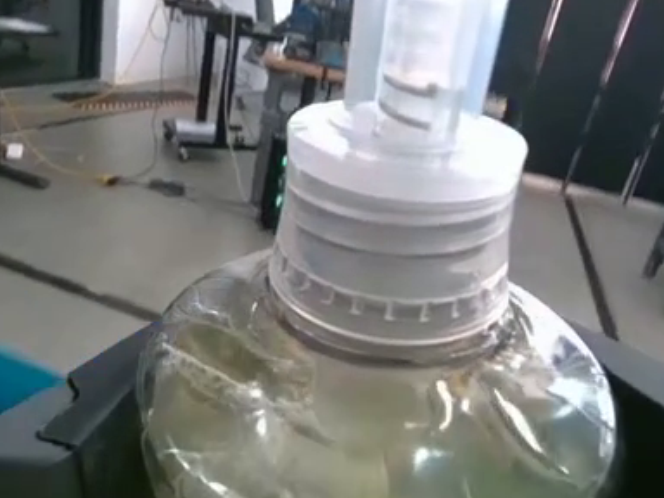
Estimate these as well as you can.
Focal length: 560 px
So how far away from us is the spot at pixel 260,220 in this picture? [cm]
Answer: I'd say 299.1 cm.
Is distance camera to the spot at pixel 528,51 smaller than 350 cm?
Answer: No.
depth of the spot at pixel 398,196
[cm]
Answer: Estimated at 6.6 cm.
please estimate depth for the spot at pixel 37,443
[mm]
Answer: Somewhere near 57 mm.
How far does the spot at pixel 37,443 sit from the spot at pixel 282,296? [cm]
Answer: My estimate is 3.4 cm.
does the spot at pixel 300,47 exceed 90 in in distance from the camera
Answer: Yes.
